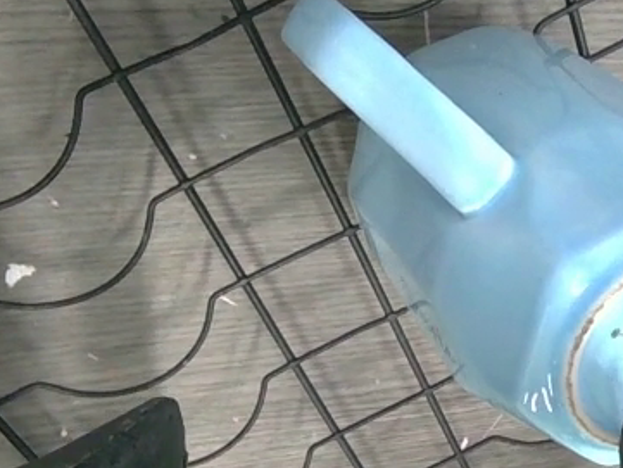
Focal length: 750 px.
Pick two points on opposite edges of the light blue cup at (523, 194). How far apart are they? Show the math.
Actual size ≈ 7.6 cm
Edge pixels: (438, 342), (597, 67)
Size in pixels = √((597 - 438)² + (342 - 67)²) = 318 px
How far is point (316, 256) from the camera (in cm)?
26.6
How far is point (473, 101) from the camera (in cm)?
17.0
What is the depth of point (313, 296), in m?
0.272
